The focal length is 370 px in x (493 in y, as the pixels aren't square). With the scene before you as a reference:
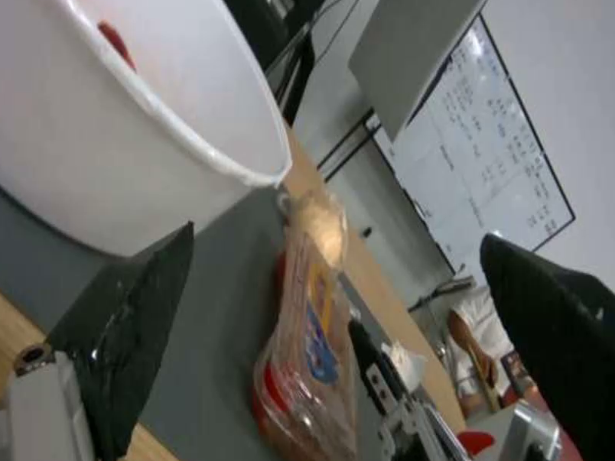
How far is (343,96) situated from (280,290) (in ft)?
8.961

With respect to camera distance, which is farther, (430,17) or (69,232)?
(430,17)

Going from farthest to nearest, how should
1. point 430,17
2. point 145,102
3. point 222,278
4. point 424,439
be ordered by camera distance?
point 430,17 > point 222,278 > point 424,439 > point 145,102

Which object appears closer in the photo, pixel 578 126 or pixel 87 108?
pixel 87 108

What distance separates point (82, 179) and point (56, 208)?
0.021 m

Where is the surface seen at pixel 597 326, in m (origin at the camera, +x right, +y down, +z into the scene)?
(0.061, 0.015, 0.077)

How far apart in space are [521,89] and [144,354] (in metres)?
3.156

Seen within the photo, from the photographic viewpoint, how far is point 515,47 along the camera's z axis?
262.8 cm

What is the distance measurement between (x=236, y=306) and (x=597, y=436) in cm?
23.6

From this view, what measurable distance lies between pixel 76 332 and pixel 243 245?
0.258 m

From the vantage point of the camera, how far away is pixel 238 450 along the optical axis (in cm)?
21.4

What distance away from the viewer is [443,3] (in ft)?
5.064

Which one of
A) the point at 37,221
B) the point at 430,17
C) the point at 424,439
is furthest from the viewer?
the point at 430,17

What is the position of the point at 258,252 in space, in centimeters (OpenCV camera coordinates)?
(-4.6, 1.6, 35.5)

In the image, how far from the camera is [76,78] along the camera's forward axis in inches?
5.99

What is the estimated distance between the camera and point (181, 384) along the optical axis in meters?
0.200

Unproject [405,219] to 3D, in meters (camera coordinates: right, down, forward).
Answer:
(0.831, -0.073, 3.174)

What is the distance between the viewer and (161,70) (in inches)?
12.77

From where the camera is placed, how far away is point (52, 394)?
6.7 cm

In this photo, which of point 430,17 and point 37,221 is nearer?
point 37,221

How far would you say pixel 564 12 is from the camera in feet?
8.388

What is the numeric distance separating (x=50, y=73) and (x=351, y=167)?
9.604 ft

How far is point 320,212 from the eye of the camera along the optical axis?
0.452 m
